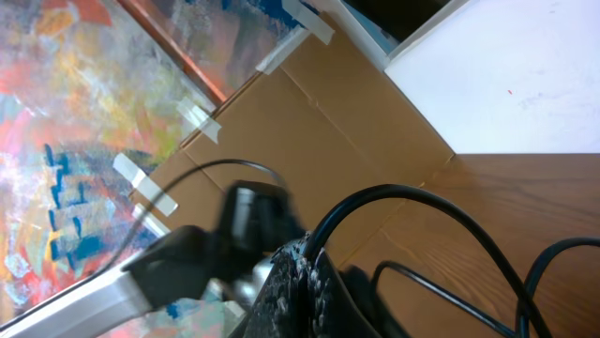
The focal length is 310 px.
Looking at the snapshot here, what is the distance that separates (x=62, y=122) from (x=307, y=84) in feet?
2.383

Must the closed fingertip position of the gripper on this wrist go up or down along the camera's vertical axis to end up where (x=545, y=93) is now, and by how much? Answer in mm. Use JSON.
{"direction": "up", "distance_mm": 167}

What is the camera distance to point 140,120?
89.4 cm

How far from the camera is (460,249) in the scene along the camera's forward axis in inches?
23.91

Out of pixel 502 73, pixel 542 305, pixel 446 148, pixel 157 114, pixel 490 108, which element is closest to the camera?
pixel 542 305

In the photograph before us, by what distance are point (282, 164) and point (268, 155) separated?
2.00 inches

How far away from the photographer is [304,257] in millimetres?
88

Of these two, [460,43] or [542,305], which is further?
[460,43]

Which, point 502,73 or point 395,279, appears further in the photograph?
point 395,279

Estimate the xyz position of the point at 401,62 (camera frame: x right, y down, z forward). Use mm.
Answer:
(288, -288, 835)

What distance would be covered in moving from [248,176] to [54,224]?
58.3 centimetres

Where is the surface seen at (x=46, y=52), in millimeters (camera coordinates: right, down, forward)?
(-722, -331, 867)

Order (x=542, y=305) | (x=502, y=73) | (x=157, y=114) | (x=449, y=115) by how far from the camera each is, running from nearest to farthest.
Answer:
(x=542, y=305)
(x=502, y=73)
(x=449, y=115)
(x=157, y=114)

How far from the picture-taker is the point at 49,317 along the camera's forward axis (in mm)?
296

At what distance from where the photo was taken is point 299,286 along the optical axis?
0.237 feet

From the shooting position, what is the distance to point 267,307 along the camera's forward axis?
0.203ft

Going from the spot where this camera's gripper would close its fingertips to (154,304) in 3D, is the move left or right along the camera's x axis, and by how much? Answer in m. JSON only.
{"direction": "left", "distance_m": 0.141}

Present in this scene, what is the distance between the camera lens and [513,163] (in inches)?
27.53

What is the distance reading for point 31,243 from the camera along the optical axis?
0.876 m

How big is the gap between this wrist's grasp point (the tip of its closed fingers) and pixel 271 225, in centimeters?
21.2

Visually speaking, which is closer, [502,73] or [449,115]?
[502,73]

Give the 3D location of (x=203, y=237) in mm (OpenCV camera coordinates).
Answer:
(-98, 74, 321)

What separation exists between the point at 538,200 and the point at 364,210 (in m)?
0.455

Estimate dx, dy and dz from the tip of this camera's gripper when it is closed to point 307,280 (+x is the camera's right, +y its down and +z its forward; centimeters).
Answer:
(0.3, -0.7, -2.0)

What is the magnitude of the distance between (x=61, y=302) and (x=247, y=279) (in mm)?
188

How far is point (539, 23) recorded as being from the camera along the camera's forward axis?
45.7 centimetres

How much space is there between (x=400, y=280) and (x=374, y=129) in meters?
0.457
